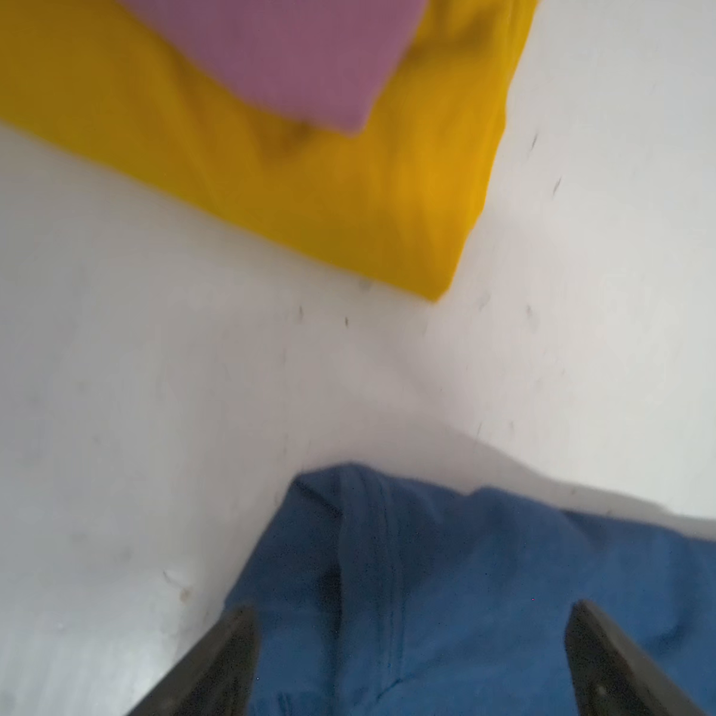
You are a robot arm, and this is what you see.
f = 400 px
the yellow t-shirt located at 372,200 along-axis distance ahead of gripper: 4.8 centimeters
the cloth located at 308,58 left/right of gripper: left
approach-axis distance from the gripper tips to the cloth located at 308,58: 3.9 centimeters
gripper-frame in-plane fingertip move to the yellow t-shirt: 0.2 centimeters to the left, then 7.9 centimeters up
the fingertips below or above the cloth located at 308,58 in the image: below
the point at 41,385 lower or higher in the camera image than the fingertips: higher
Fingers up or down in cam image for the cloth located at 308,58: up
